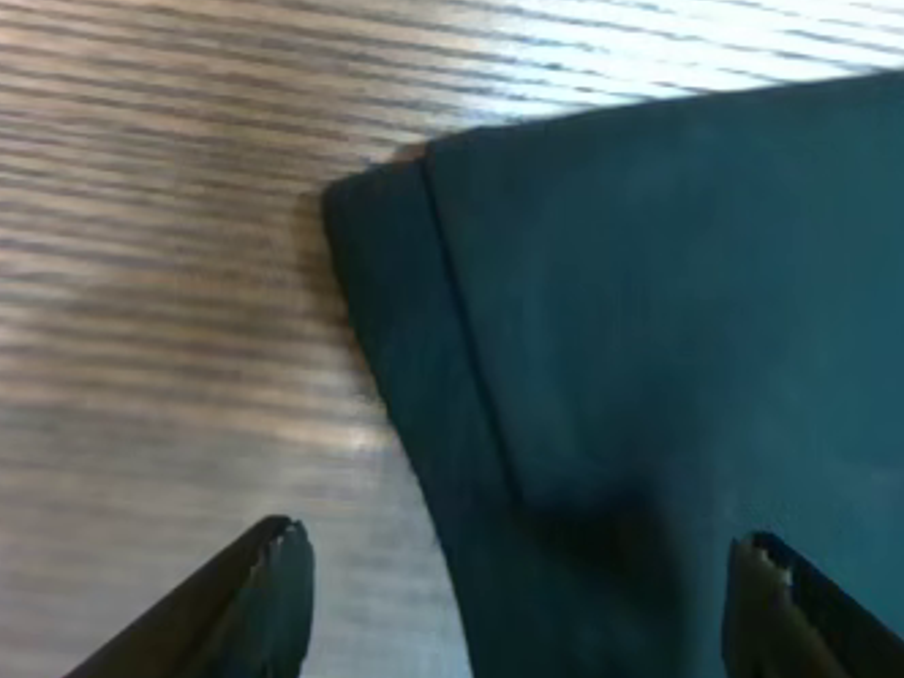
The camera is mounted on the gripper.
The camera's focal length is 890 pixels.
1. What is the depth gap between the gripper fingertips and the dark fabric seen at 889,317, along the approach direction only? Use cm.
4.9 centimetres
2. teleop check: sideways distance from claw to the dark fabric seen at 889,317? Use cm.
5.7 centimetres to the right
